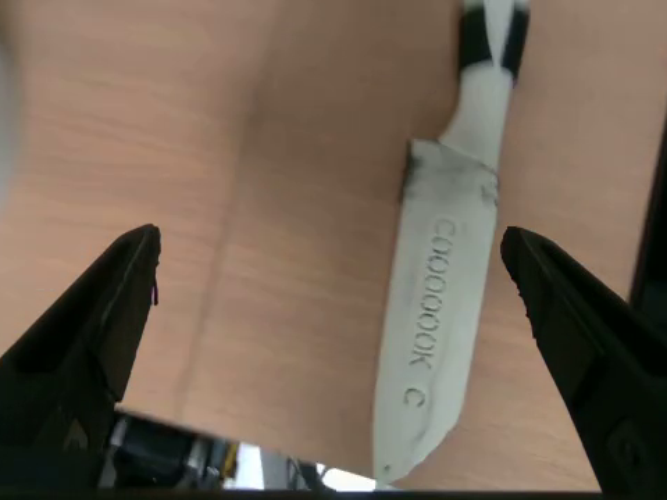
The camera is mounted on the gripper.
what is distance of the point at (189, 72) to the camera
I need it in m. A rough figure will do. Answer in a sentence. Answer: The range from the camera to the point at (189, 72) is 0.25 meters.
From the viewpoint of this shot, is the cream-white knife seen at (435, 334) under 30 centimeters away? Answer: Yes.
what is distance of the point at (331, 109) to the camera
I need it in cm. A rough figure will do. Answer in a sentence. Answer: The distance between the lens and the point at (331, 109) is 25 centimeters.
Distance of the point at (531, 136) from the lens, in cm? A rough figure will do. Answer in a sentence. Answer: Measured from the camera, the point at (531, 136) is 25 centimeters away.
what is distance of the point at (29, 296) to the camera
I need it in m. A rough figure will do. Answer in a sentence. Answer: The point at (29, 296) lies at roughly 0.24 meters from the camera.
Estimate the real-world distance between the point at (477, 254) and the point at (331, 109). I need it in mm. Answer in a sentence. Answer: distance from the point at (477, 254) to the point at (331, 109) is roughly 110 millimeters
